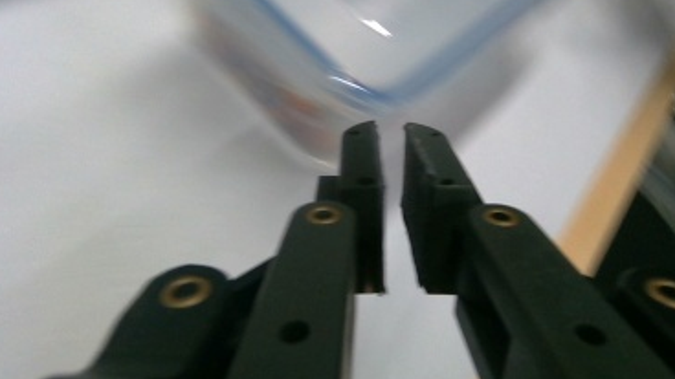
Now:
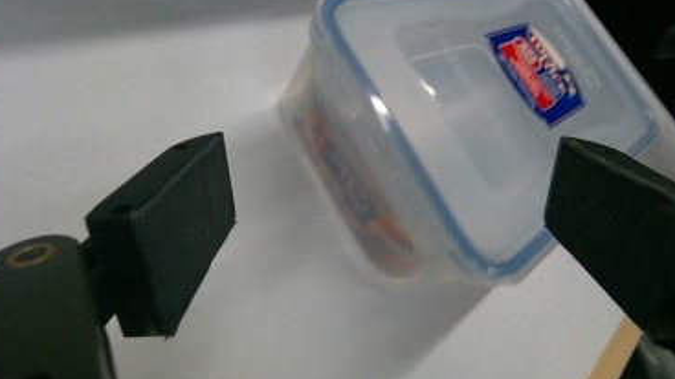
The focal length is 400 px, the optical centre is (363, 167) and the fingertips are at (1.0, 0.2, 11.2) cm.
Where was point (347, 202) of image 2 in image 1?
[268, 98]
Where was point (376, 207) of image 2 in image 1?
[279, 85]
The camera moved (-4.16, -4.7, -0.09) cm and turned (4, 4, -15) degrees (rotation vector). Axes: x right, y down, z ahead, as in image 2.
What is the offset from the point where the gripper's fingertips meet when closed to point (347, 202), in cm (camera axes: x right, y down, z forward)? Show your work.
Match in image 1: (268, 98)
Lens distortion: small
Corrected for the turn = (268, 98) rotated by (-4, -4, 15) degrees = (257, 99)
Disparity in y = 99 − 202 = -103 px
Pixels from centre = 99 − 167 = -68 px
Depth = (focal length × move down − pixels from centre × move ahead) ÷ disparity = (400 × (-4.7) − (-68) × (-0.09)) ÷ (-103) = (-1880 − 6.12) ÷ (-103) = -1886.12 ÷ (-103) = 18.3 cm
Right of the camera = (x − centre x) × depth ÷ focal length = (347 − 363) × 18.3 ÷ 400 = -0.7 cm
Down from the camera = (y − centre y) × depth ÷ focal length = (202 − 167) × 18.3 ÷ 400 = 1.6 cm
Offset = (right, down, depth) − fingertips = (-0.7, 1.6, 18.3) − (1.0, 0.2, 11.2) = (-1.7, 1.4, 7.1) cm
Between the fingers? no
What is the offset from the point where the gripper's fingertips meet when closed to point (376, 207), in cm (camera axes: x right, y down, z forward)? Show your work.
Match in image 1: (279, 85)
Lens distortion: small
Corrected for the turn = (279, 85) rotated by (-4, -4, 15) degrees = (272, 90)
Disparity in y = 90 − 207 = -117 px
Pixels from centre = 90 − 167 = -77 px
Depth = (focal length × move down − pixels from centre × move ahead) ÷ disparity = (400 × (-4.7) − (-77) × (-0.09)) ÷ (-117) = (-1880 − 6.93) ÷ (-117) = -1886.93 ÷ (-117) = 16.1 cm
Right of the camera = (x − centre x) × depth ÷ focal length = (376 − 363) × 16.1 ÷ 400 = 0.5 cm
Down from the camera = (y − centre y) × depth ÷ focal length = (207 − 167) × 16.1 ÷ 400 = 1.6 cm
Offset = (right, down, depth) − fingertips = (0.5, 1.6, 16.1) − (1.0, 0.2, 11.2) = (-0.5, 1.4, 4.9) cm
Between the fingers? no
